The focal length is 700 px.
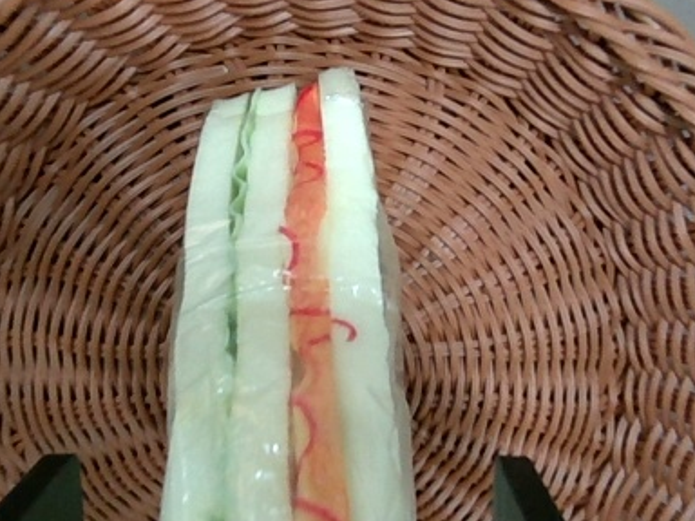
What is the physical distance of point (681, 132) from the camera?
0.192 meters

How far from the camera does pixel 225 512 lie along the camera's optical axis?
0.140 metres

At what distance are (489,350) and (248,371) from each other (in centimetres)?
11.7

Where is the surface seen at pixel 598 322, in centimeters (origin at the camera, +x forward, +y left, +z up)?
(24.1, -8.6, -2.1)

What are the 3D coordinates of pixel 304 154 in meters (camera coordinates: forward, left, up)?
(0.174, 0.011, 0.026)

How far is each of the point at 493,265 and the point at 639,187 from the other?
53 mm

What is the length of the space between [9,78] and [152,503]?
0.491 ft

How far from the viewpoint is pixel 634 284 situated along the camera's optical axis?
231 millimetres

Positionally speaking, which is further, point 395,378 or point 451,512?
point 451,512

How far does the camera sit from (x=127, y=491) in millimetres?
248

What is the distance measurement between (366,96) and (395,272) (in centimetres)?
6.7

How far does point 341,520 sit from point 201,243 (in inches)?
2.77

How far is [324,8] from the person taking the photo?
0.208 meters

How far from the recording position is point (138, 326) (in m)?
0.241

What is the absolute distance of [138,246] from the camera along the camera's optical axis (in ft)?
0.778

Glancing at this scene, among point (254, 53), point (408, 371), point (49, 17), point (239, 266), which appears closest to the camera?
point (239, 266)

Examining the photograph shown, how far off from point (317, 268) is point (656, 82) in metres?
0.104

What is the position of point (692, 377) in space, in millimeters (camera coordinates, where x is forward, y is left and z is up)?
(221, -108, -37)

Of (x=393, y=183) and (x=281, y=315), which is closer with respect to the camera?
(x=281, y=315)

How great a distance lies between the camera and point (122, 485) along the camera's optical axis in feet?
0.815

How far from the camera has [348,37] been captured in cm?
21.9

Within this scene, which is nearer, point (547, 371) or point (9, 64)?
point (9, 64)

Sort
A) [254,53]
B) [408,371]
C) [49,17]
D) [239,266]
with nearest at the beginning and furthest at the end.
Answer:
[239,266]
[49,17]
[254,53]
[408,371]
